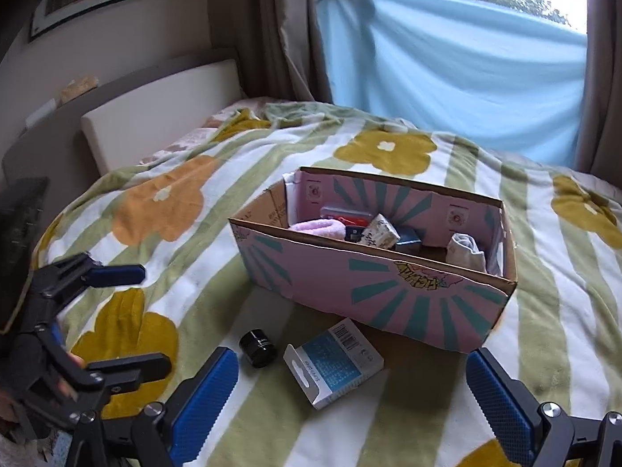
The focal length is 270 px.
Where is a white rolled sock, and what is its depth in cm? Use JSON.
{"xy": [468, 249], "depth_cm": 30.3}
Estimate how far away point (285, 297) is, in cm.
34.8
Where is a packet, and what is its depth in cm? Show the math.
Location: (334, 364)
Edge pixels: (297, 382), (366, 338)
Size in pixels = sqrt((366 - 297)**2 + (382 - 338)**2) = 82 px
Real size ~ 8.5 cm
Depth = focal length * real size / size in pixels = 270 * 8.5 / 82 = 28.0 cm
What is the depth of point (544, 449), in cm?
4.8
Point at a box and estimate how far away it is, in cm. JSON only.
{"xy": [376, 290], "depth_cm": 26.8}
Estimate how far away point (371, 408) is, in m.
0.255
